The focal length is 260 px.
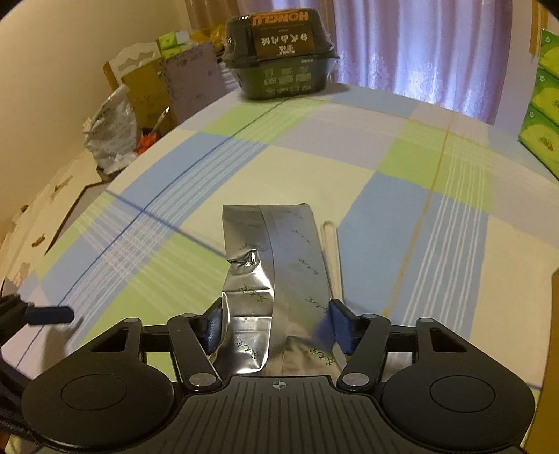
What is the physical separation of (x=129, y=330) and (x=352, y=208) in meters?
0.224

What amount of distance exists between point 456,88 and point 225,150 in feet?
4.011

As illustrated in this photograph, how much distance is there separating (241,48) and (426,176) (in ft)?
1.163

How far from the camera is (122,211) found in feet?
0.985

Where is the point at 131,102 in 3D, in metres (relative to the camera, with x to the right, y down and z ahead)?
(-0.643, -0.612, 0.899)

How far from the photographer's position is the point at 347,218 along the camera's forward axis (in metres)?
0.243

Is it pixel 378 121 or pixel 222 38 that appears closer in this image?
pixel 378 121

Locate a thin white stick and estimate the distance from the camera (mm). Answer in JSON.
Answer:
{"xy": [330, 251], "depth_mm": 222}

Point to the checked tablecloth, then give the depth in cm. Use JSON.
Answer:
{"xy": [384, 217], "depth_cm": 23.8}

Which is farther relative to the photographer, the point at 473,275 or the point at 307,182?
the point at 307,182

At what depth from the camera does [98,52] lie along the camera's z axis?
37.33 inches

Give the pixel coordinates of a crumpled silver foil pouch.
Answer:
[276,279]

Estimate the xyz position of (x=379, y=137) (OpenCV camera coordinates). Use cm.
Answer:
(14.2, -14.6, 32.5)

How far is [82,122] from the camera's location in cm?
111.1

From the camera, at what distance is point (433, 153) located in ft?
0.963

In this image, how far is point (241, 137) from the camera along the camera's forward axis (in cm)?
36.5

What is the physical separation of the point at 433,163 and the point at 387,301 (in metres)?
0.207

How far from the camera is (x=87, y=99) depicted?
106.1 cm

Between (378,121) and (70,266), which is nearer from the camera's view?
(70,266)

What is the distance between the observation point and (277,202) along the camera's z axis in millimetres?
269
